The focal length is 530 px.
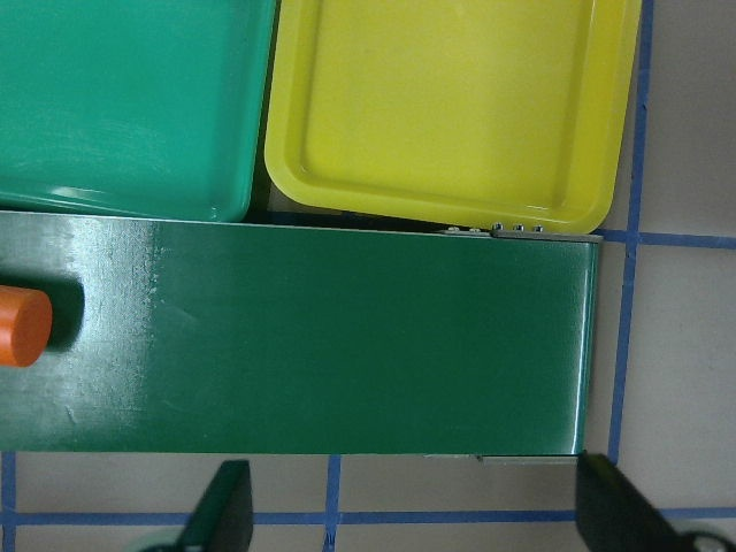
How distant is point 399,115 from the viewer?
1.350ft

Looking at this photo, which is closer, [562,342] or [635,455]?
[562,342]

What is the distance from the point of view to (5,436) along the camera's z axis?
331 millimetres

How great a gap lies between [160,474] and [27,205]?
220 millimetres

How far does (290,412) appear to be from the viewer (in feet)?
1.145

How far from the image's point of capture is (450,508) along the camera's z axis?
44.1 centimetres

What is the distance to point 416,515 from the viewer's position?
1.436 ft

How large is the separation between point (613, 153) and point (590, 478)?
0.332 m

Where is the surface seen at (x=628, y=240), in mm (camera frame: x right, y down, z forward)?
(213, -29, 441)

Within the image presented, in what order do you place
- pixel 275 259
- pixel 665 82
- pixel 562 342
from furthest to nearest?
pixel 665 82, pixel 562 342, pixel 275 259

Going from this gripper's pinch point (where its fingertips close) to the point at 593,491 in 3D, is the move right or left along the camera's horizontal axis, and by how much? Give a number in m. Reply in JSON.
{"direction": "right", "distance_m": 0.044}

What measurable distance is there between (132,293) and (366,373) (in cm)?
15.6

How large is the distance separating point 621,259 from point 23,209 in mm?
455

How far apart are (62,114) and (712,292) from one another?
533 millimetres

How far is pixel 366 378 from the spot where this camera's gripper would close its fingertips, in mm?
194

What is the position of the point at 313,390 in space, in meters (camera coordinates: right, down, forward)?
(-0.037, 0.075, 0.350)

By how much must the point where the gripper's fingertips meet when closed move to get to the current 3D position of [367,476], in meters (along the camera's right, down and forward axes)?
(-0.014, 0.104, 0.271)

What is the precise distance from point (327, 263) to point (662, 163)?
29.6cm

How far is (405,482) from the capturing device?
0.435 m

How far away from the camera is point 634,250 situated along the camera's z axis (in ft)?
1.449

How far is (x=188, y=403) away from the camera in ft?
1.122

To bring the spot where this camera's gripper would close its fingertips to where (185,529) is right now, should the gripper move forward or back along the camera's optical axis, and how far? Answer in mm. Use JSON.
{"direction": "back", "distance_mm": 47}

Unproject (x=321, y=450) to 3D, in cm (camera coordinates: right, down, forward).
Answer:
(-3.2, 11.5, 35.2)

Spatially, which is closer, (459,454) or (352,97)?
(459,454)

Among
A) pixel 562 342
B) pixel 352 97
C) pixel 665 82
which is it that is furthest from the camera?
pixel 665 82

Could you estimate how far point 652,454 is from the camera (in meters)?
0.458
